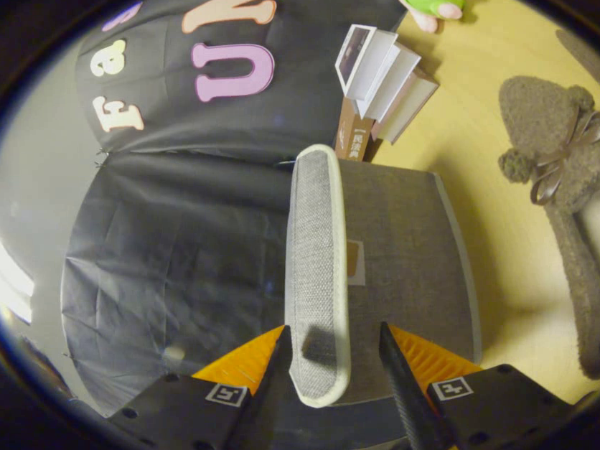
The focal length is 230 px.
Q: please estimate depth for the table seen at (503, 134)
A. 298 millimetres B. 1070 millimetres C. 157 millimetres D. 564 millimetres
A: C
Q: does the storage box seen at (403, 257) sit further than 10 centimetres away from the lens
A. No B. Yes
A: B
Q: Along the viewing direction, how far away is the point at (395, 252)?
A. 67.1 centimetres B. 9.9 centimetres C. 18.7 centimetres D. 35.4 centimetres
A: C
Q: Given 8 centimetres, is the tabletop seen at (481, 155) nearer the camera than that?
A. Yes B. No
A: B
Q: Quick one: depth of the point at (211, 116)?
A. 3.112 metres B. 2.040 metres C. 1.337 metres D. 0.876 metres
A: D
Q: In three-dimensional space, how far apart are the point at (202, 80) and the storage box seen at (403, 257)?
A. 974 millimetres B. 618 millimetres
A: A
